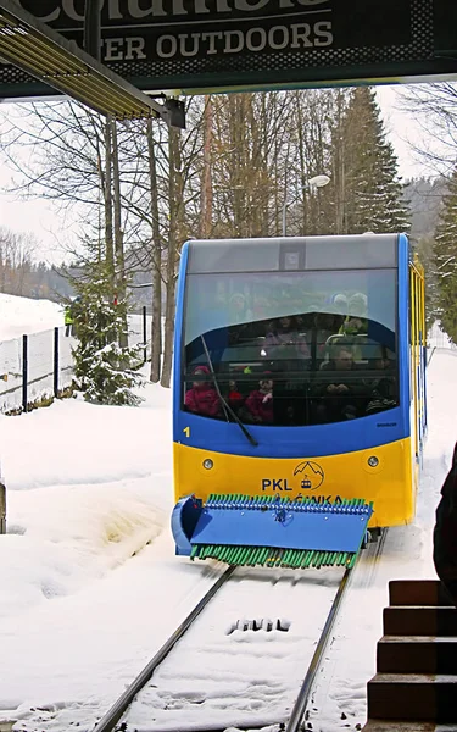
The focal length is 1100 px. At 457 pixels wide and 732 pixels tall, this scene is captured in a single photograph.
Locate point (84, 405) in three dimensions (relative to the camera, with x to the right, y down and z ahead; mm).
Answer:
(-3056, 842, 23406)

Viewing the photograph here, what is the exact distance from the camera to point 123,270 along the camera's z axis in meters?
28.3

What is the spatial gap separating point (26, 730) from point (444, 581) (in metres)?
3.81

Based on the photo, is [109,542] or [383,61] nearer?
[383,61]

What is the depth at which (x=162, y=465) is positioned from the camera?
54.9 ft

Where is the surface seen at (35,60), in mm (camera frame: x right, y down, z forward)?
(-935, -1482, 5348)

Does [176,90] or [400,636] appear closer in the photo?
[400,636]

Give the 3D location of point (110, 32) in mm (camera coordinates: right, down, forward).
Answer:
(-649, -1829, 6043)

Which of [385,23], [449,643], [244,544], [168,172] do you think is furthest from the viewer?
[168,172]

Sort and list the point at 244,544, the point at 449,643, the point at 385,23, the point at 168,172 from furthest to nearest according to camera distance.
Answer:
1. the point at 168,172
2. the point at 244,544
3. the point at 385,23
4. the point at 449,643

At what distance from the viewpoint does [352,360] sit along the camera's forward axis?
10.5 m

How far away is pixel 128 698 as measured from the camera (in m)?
6.24

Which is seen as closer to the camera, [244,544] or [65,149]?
[244,544]

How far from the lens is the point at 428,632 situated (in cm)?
449

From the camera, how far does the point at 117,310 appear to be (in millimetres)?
24500

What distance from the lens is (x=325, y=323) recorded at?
418 inches

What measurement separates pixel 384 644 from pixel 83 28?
143 inches

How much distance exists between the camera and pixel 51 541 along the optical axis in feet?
34.4

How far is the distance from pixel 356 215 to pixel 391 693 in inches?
2079

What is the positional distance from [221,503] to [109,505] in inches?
99.3

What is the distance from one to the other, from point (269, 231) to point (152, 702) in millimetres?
35252

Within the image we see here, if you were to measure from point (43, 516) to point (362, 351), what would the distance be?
369 cm

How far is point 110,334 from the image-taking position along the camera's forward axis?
961 inches
